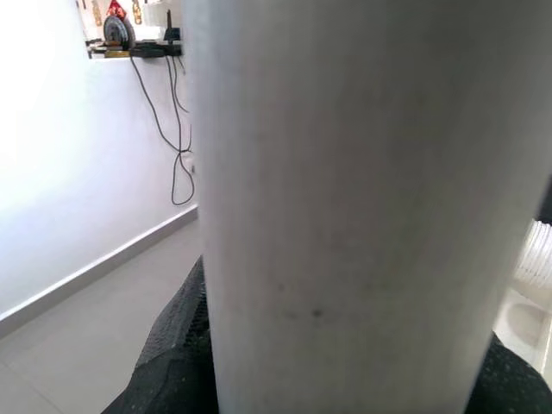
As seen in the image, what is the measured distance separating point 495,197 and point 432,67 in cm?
2.0

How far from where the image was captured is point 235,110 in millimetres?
48

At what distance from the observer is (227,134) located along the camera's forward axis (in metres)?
0.050

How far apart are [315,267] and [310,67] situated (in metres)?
0.028

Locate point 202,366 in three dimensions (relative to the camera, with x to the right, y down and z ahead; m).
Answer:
(-0.013, 0.028, 0.062)

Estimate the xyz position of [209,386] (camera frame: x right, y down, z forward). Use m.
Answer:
(-0.012, 0.032, 0.061)

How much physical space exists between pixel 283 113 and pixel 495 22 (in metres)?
0.027

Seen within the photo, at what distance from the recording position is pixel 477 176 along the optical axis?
4.5cm

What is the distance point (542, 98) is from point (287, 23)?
33mm

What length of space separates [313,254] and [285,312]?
1.2cm

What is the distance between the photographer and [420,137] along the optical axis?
4.3 cm

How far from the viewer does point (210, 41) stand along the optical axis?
0.047 metres

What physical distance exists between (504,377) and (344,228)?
43mm

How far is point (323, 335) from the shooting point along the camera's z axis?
55mm

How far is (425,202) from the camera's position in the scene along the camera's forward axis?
0.046 m

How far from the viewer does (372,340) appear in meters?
0.055

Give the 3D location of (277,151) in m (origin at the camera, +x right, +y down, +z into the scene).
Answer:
(0.000, -0.008, 0.048)

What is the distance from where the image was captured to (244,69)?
0.046 m
